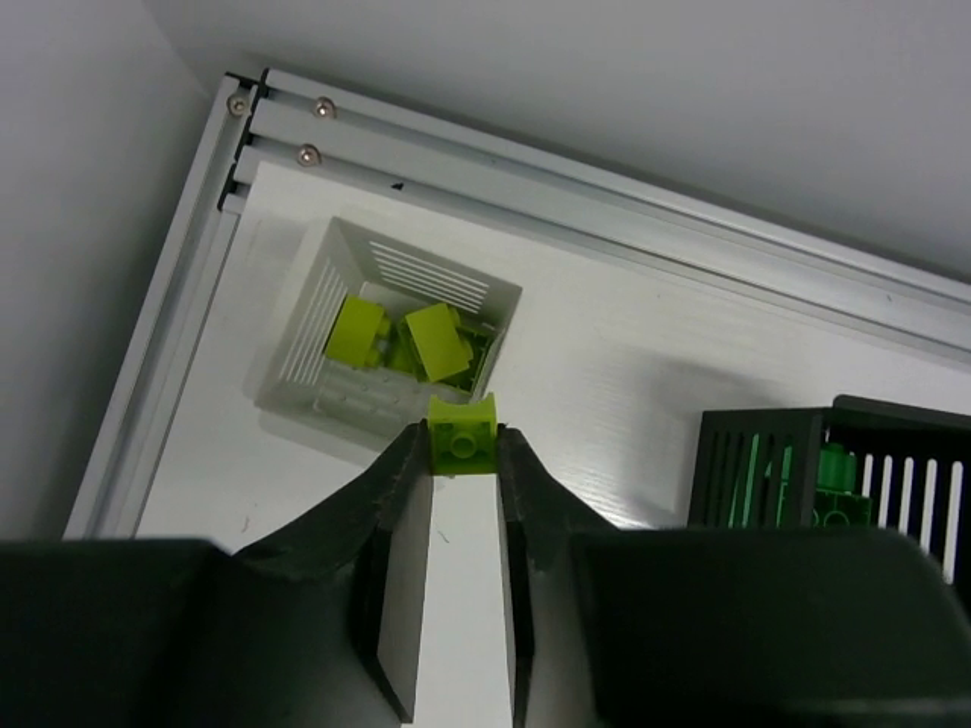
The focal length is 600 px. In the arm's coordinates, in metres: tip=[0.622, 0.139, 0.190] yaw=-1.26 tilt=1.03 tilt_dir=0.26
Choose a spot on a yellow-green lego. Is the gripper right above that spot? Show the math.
Yellow-green lego: at (463, 431)
Spot straight below the gripper: (464, 438)
Offset right in the picture ≈ 0.001 m
Offset up in the picture ≈ 0.002 m
Picture right, in the arm's axes = (cos(yaw), sin(yaw)) = (cos(-1.26), sin(-1.26)) = (0.306, -0.952)
Picture up, in the arm's axes = (-sin(yaw), cos(yaw)) = (0.952, 0.306)
Move = offset right * picture right + offset up * picture up = 0.001 * (0.306, -0.952) + 0.002 * (0.952, 0.306) = (0.002, 0.000) m
Target = tip + move = (0.622, 0.139) + (0.002, 0.000) = (0.624, 0.139) m
Length of the move = sqrt(0.002^2 + 0.000^2) = 0.002 m
Lined up (within 0.02 m)? 0.002 < 0.02, so yes
